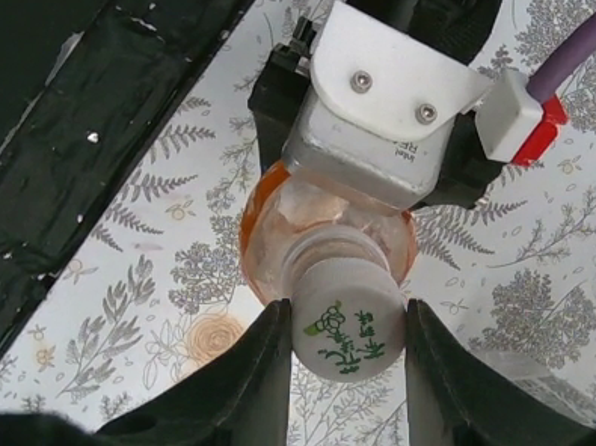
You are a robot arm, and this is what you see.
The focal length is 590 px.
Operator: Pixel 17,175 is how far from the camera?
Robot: Around 38.9 centimeters.
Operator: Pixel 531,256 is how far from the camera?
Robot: Around 41.8 centimeters.
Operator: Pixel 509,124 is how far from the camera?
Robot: Around 14.7 centimeters.
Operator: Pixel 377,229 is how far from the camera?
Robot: Around 17.4 centimeters.
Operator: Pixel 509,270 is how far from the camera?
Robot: Around 41.8 centimeters.
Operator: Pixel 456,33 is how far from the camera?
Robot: Around 22.0 centimeters.
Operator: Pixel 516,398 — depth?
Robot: Around 8.3 centimeters.
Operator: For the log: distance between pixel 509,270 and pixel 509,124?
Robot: Around 29.5 centimeters.
